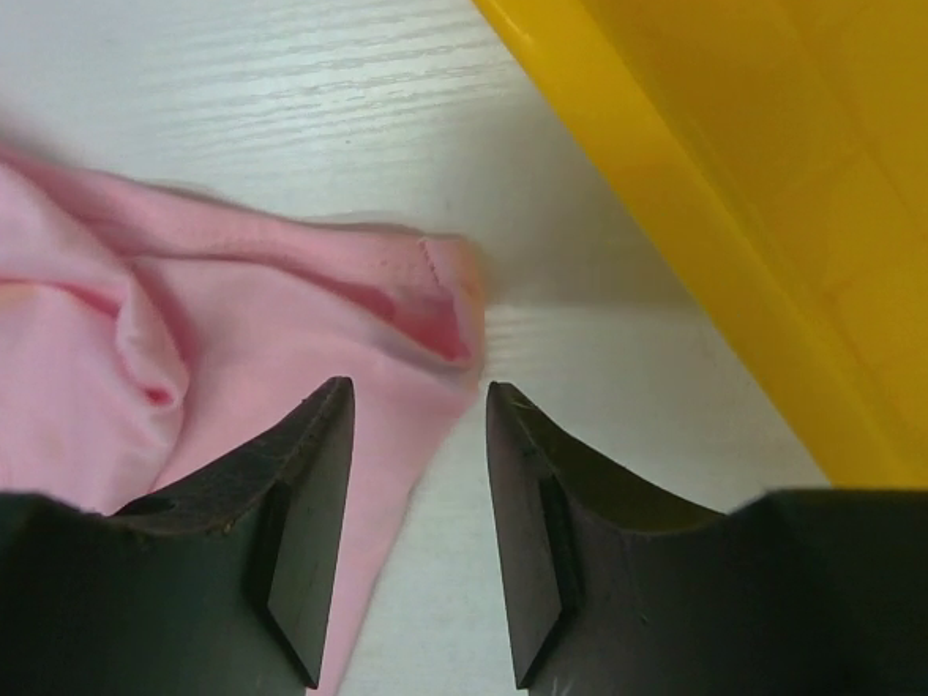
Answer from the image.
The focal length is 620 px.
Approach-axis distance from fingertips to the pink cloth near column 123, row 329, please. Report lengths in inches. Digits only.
1.5
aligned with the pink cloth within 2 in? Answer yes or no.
No
